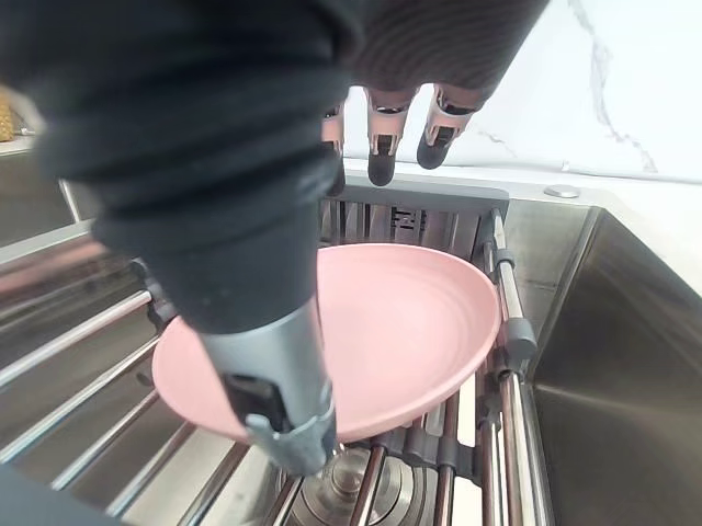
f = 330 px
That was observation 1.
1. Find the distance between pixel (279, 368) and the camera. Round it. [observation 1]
~7 centimetres
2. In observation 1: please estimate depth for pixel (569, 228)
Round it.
~33 centimetres
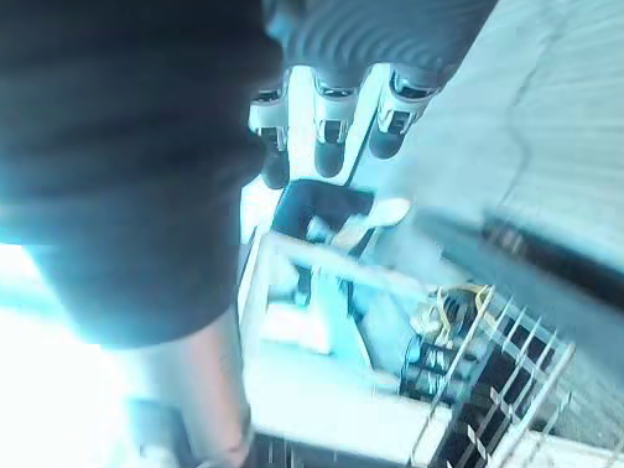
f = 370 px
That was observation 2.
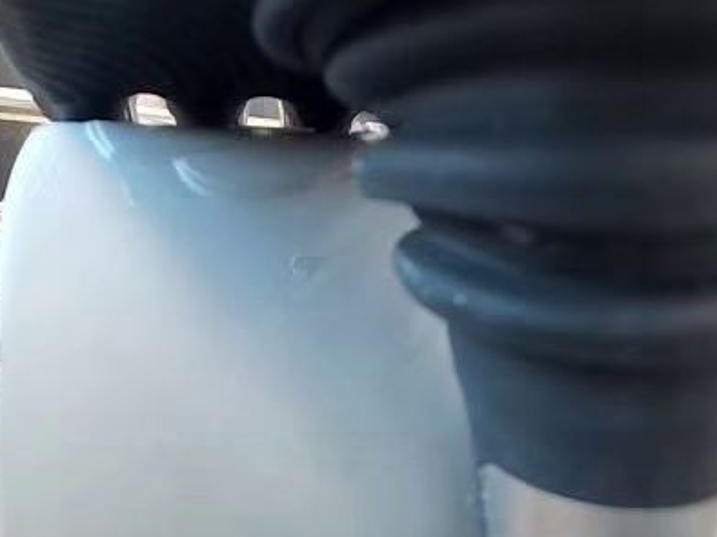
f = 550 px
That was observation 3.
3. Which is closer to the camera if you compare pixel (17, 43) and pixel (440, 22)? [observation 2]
pixel (17, 43)
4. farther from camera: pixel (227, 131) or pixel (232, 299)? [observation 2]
pixel (232, 299)
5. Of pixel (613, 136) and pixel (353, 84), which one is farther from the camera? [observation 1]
pixel (613, 136)
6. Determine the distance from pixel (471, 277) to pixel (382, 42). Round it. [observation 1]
~18 centimetres
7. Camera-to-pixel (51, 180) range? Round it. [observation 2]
~5 centimetres
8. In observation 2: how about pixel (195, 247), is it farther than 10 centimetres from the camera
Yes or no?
no
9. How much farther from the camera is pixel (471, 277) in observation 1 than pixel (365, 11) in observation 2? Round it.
14 centimetres
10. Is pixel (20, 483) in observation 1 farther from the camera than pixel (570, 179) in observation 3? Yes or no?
yes
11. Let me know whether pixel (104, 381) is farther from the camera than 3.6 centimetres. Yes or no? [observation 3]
yes
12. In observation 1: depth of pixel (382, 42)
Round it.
~7 centimetres
